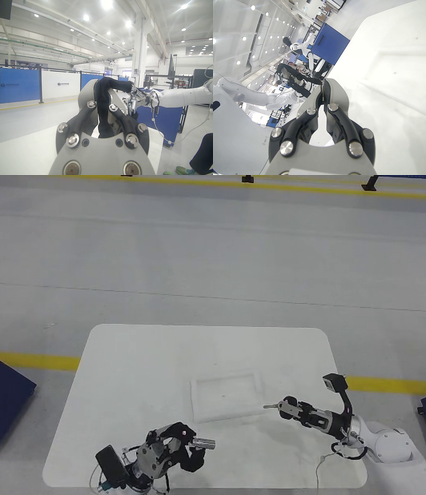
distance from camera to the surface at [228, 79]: 0.494 metres
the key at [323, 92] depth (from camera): 0.117 metres
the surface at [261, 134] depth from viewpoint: 0.402 metres
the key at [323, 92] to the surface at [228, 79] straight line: 0.644 metres
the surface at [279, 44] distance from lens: 6.138 metres
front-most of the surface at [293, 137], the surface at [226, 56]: the surface at [293, 137]
